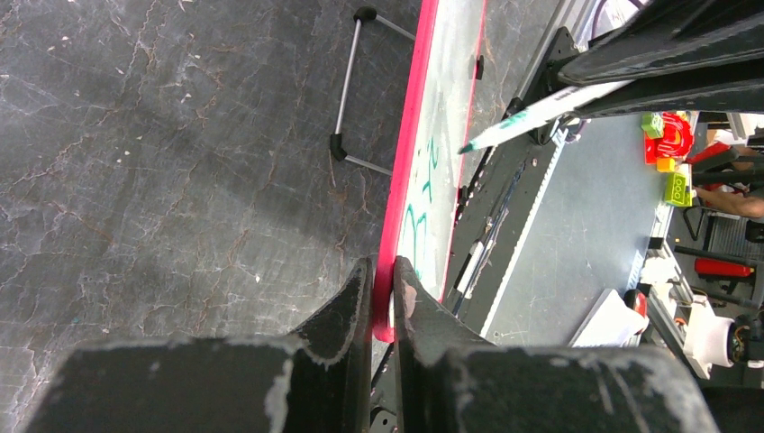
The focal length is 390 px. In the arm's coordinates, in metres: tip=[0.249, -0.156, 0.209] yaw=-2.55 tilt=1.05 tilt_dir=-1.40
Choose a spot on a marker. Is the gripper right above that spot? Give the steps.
Marker: at (574, 96)
Where the gripper would land: (241, 247)
Gap right in the image ≈ 0.074 m
Gap up in the image ≈ 0.069 m
Image right, in the arm's axes = (cos(yaw), sin(yaw)) = (cos(-2.55), sin(-2.55)) = (-0.830, -0.558)
Image up, in the arm's axes = (-sin(yaw), cos(yaw)) = (0.558, -0.830)
Move = gap right × image right + gap up × image up = 0.074 × (-0.830, -0.558) + 0.069 × (0.558, -0.830) = (-0.023, -0.099) m
Target = tip + move = (0.249, -0.156) + (-0.023, -0.099) = (0.226, -0.255) m
Length of the move = √((-0.023)² + (-0.099)²) = 0.102 m
Lined up (within 0.02 m)? 0.102 ≥ 0.02, so no
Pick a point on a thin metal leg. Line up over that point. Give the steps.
Thin metal leg: at (383, 22)
Where the gripper would land: (241, 247)
Gap right in the image ≈ 0.140 m
Gap up in the image ≈ 0.228 m
Image right, in the arm's axes = (cos(yaw), sin(yaw)) = (cos(-2.55), sin(-2.55)) = (-0.830, -0.558)
Image up, in the arm's axes = (-sin(yaw), cos(yaw)) = (0.558, -0.830)
Move = gap right × image right + gap up × image up = 0.140 × (-0.830, -0.558) + 0.228 × (0.558, -0.830) = (0.011, -0.267) m
Target = tip + move = (0.249, -0.156) + (0.011, -0.267) = (0.260, -0.423) m
Length of the move = √(0.011² + (-0.267)²) = 0.267 m
Lined up already (within 0.02 m)? 0.267 ≥ 0.02, so no
